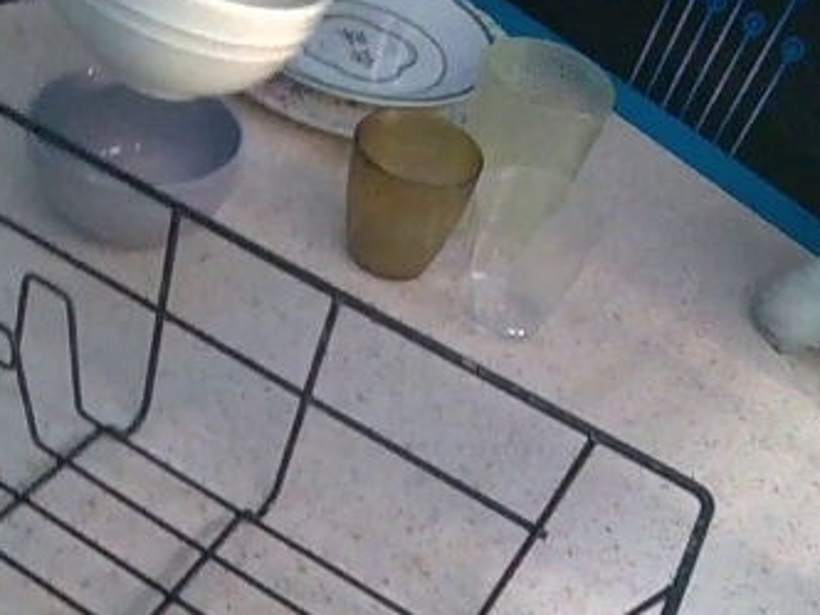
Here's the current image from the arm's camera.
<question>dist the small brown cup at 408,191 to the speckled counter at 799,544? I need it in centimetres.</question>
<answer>28.1cm</answer>
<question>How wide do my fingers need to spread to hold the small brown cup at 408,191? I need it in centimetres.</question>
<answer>7.0cm</answer>
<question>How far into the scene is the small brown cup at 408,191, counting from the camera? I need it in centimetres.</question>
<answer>51.1cm</answer>
